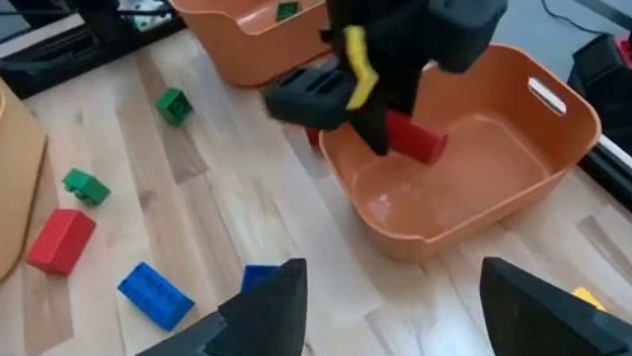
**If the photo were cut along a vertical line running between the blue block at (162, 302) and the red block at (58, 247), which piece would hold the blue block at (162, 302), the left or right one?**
Right

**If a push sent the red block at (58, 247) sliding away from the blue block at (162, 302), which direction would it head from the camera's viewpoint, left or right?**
Left

